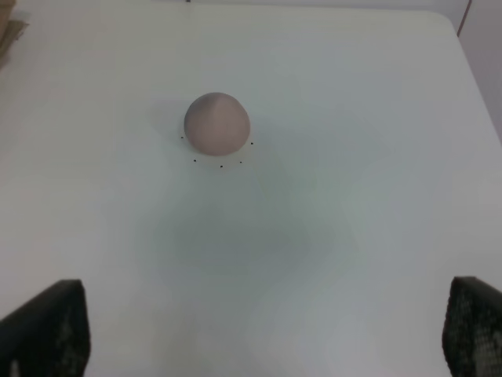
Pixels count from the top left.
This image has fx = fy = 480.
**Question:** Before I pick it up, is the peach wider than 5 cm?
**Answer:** yep

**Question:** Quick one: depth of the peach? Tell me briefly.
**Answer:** Looks like 46.9 cm.

